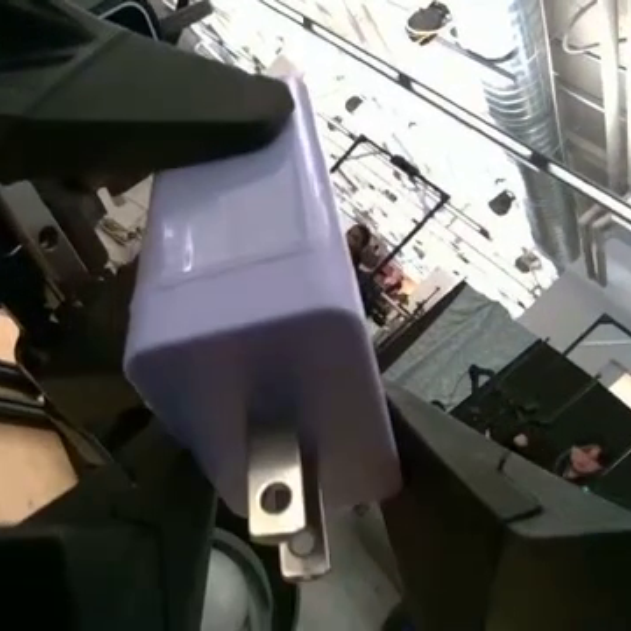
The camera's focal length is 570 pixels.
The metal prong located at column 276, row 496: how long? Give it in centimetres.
1.4

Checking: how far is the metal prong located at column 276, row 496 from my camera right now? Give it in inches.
2.9

